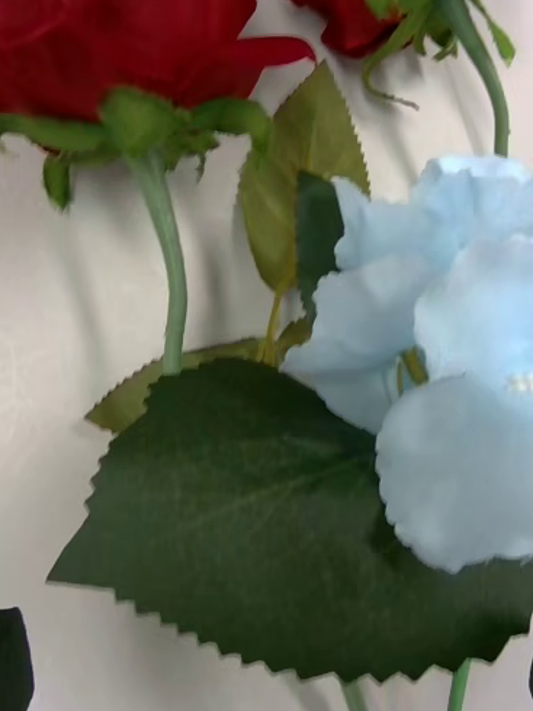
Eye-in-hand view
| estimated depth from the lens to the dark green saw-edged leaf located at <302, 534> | 10.9 centimetres. |
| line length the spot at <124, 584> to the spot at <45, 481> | 7.0 centimetres. |
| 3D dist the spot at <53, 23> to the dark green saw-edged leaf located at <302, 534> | 10.1 centimetres. |
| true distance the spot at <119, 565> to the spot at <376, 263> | 7.3 centimetres. |
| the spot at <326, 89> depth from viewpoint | 18.5 centimetres. |
